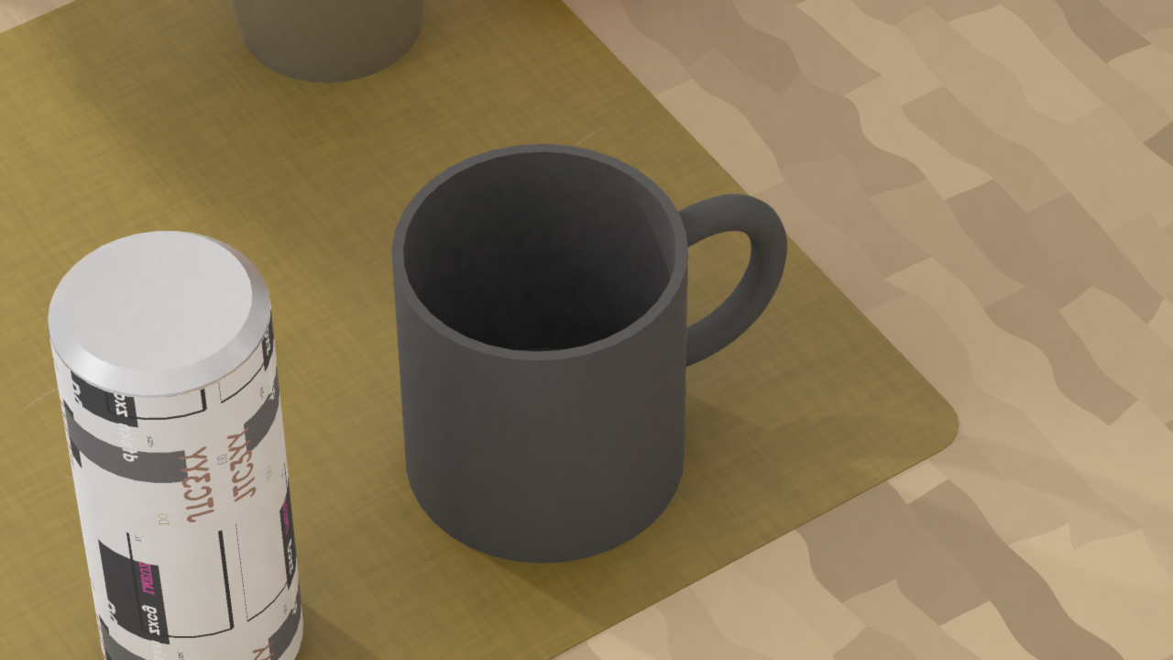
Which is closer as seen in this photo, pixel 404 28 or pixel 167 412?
pixel 167 412

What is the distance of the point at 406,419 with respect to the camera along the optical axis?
3.396 ft

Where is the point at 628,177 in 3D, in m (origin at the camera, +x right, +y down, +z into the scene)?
(0.011, -0.040, 1.022)

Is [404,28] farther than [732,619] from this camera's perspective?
Yes

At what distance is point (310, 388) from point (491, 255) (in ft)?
0.227

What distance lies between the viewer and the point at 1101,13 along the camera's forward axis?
1.180m

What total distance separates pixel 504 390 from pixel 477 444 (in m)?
0.026

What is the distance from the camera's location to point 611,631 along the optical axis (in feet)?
3.360

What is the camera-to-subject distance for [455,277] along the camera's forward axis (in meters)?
1.050

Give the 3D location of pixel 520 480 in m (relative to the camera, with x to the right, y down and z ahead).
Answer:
(-0.017, 0.039, 1.014)

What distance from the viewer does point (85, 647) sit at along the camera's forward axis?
1021 mm

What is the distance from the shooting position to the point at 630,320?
106.3 cm

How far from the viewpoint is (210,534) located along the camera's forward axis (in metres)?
0.949

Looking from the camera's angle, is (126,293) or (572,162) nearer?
(126,293)

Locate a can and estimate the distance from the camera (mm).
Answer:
[178,450], 923 mm

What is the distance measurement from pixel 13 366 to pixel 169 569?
0.151 m

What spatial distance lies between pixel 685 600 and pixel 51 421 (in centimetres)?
18.6

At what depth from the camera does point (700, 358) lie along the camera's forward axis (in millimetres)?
1062
